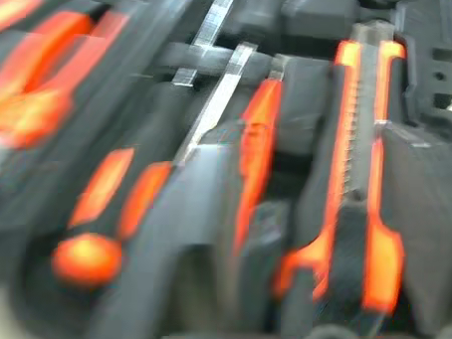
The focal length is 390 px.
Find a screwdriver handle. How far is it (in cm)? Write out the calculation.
Pixel: (117, 197)
Edge pixels: (73, 282), (176, 86)
Span in pixels = √((176 - 73)² + (282 - 86)²) = 221 px
Physical span ≈ 8.8 cm
Depth = focal length × physical span / span in pixels = 390 × 8.8 / 221 = 15.5 cm
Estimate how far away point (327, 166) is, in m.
0.14
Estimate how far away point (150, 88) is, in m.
0.18
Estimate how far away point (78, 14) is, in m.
0.23
